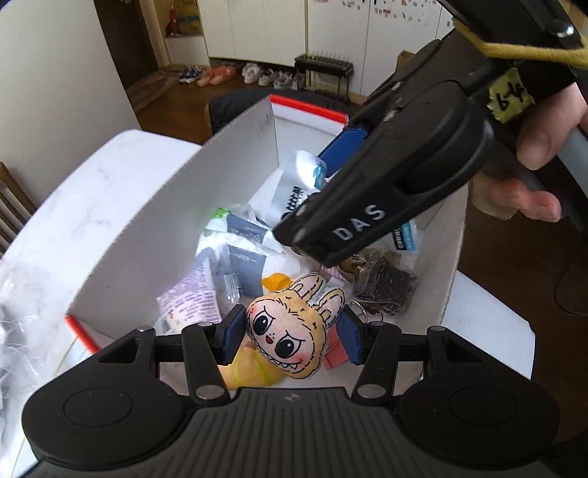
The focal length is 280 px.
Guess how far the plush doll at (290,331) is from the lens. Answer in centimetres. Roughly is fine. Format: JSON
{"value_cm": 12}
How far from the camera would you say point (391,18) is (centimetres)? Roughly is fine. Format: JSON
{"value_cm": 107}
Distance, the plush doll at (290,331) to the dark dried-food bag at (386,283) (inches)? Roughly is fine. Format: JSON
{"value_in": 5}
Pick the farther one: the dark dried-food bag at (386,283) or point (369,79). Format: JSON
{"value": "point (369,79)"}
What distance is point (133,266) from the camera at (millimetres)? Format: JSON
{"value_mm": 194}
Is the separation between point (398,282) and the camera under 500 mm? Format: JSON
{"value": true}
